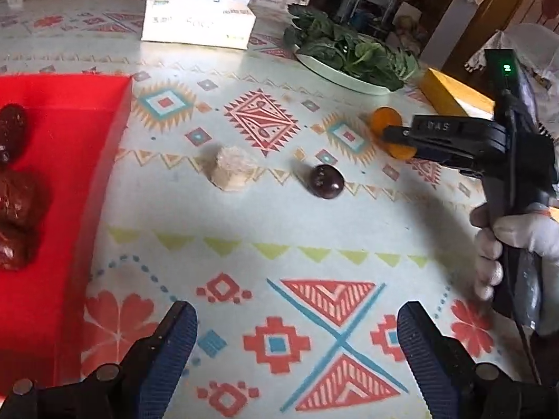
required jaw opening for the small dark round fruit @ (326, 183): 2.7 cm.
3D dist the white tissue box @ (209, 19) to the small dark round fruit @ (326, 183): 26.5 cm.
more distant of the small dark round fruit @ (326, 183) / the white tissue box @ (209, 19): The white tissue box.
